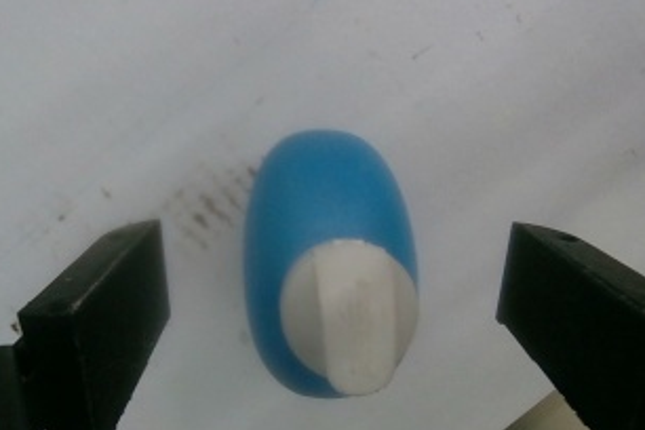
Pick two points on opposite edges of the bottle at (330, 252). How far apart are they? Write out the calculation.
Physical size ≈ 8.0 cm
Opposite edges: (330, 131), (330, 397)
Size in the image = 397 - 131 = 266 px
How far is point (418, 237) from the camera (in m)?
0.300
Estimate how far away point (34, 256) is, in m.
0.287
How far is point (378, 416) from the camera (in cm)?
30.7
